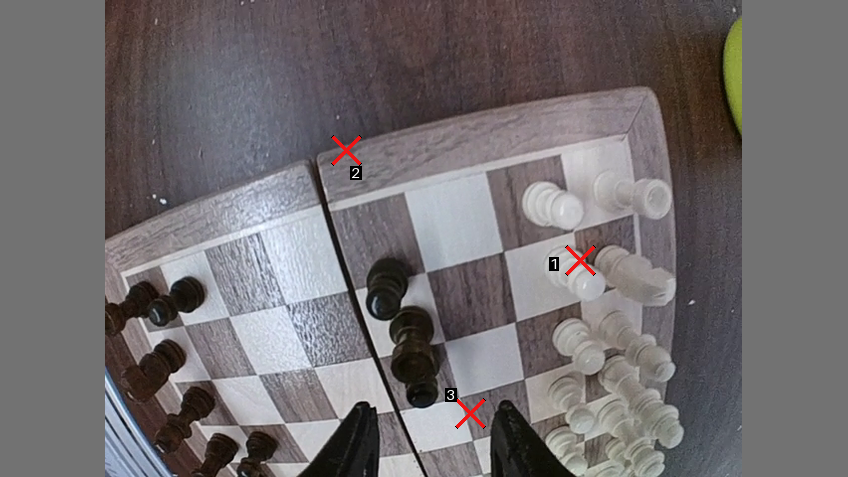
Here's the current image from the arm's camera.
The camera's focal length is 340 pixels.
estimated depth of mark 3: 5.5 in
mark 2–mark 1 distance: 3.7 in
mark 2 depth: 4.5 in
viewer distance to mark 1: 4.6 in
